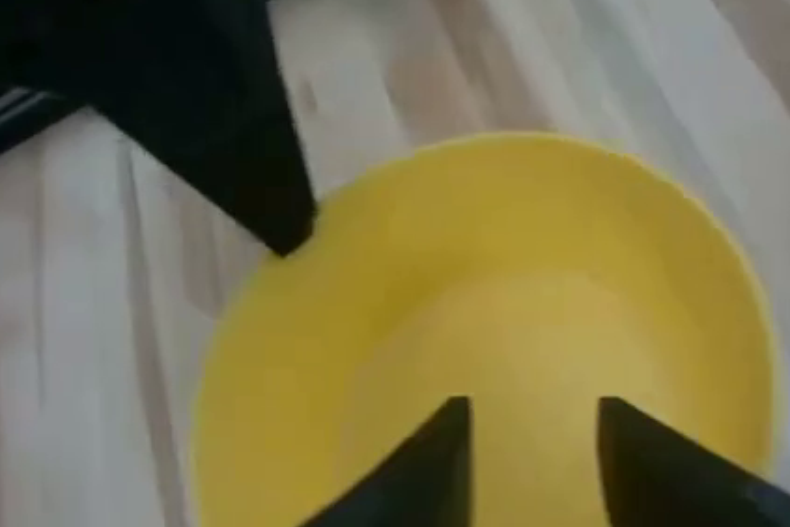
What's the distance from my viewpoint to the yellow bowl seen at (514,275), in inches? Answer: 6.1 inches
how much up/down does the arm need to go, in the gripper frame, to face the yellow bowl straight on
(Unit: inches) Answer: up 0.4 inches
